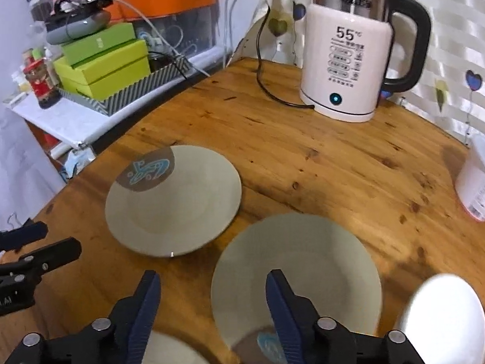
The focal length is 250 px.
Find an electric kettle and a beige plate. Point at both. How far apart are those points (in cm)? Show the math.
Electric kettle: pixel (349, 30), depth ≈ 22.9 cm
Beige plate: pixel (174, 198), depth ≈ 27.3 cm
Gap across the image ≈ 32.2 cm
Depth gap = 27.3 − 22.9 = 4.4 cm
Distance = √(gap across the image² + depth gap²) = √(32.2² + 4.4²) = 32.5 cm
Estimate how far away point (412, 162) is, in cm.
28.2
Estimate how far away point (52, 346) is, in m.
0.064
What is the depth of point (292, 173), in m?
0.287
